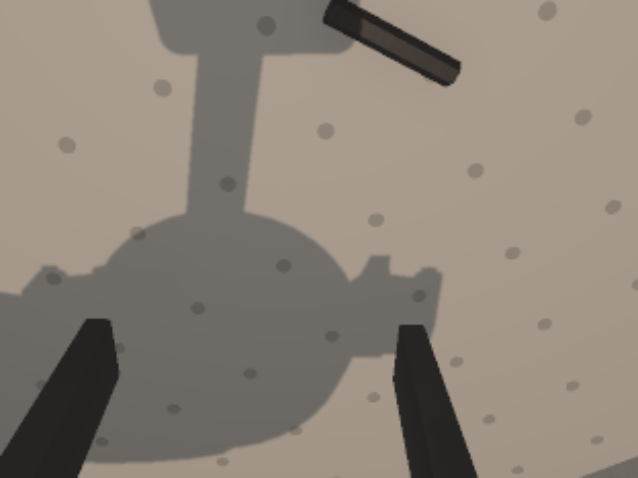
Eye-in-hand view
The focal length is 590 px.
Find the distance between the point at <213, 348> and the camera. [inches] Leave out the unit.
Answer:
7.2
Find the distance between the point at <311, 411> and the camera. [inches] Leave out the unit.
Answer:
7.8
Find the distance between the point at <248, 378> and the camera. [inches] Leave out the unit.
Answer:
7.5
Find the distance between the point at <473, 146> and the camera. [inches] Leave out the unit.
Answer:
6.1
